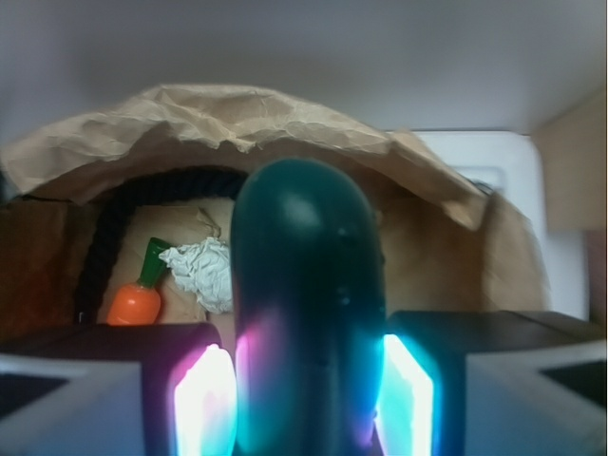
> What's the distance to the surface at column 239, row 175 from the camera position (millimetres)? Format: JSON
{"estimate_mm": 209}
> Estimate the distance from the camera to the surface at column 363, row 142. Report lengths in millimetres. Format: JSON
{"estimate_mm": 114}
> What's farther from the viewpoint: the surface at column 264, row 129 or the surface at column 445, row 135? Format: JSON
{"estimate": "surface at column 445, row 135"}
